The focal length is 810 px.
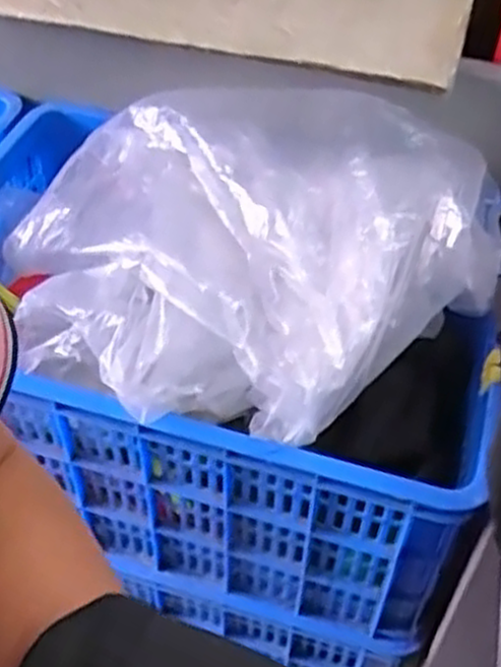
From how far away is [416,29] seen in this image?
82.2 cm

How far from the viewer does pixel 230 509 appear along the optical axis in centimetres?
77.2

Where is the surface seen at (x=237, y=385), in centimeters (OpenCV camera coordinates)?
(-1.1, 4.4, 70.9)

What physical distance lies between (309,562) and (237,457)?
0.613 ft

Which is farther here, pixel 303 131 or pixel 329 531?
pixel 303 131

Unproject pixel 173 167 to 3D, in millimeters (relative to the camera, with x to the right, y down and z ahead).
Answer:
(-80, -172, 824)

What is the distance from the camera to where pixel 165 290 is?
70.1 cm

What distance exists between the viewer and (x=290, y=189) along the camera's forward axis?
2.429 feet

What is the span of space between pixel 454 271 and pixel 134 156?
15.72 inches

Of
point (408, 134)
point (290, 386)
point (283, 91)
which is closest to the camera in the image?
point (290, 386)

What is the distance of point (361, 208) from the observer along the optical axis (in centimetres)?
72.1

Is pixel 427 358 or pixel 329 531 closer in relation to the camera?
pixel 329 531

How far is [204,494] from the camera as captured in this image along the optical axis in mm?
771

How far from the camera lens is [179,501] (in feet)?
2.70

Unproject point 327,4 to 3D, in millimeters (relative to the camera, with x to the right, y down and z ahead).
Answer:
(86, -364, 867)

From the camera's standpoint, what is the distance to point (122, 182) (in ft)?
3.05

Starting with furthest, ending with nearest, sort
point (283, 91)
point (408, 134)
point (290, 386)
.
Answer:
point (283, 91) > point (408, 134) > point (290, 386)

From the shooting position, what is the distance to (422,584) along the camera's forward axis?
804 millimetres

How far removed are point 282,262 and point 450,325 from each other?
24.7cm

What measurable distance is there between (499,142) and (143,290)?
0.39 m

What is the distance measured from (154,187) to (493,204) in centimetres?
35.7

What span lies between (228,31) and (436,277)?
0.35 m

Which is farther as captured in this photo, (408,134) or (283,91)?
(283,91)
